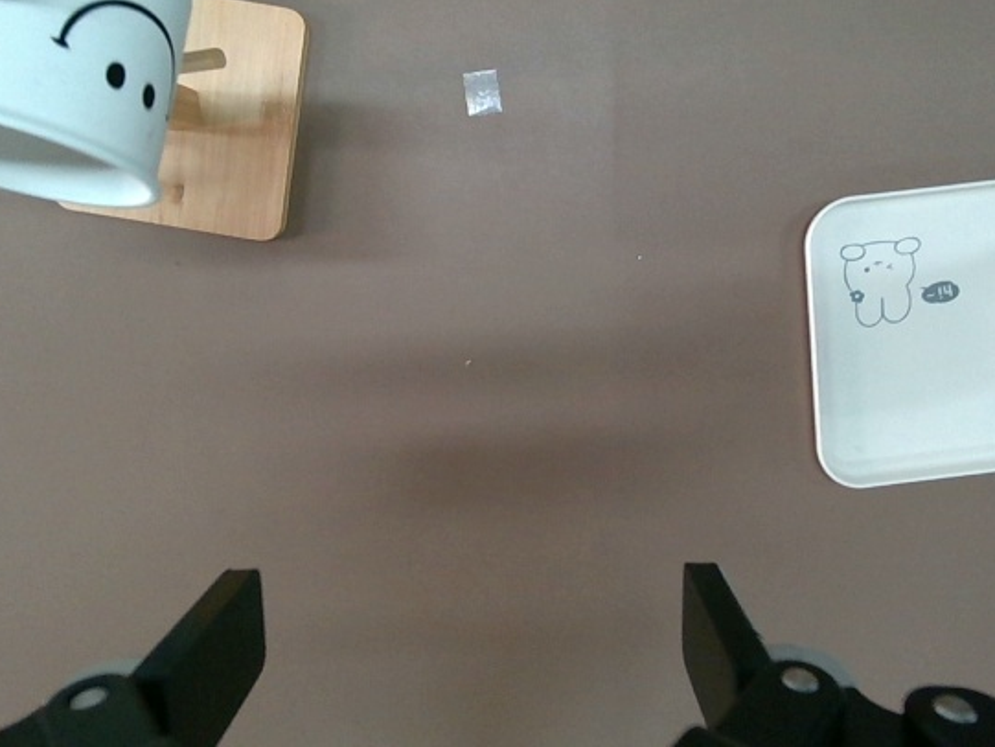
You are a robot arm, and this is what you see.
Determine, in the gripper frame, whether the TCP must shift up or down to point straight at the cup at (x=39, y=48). up
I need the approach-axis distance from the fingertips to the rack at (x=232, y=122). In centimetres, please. 34.0 cm
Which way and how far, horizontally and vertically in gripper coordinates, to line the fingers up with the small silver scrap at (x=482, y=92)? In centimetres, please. left 1.8 cm, up 18.6 cm
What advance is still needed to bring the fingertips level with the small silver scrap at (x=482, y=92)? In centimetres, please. 35.0 cm
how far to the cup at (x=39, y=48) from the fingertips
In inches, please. 7.7 in
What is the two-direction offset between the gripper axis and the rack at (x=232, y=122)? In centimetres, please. left 19.0 cm, up 16.5 cm
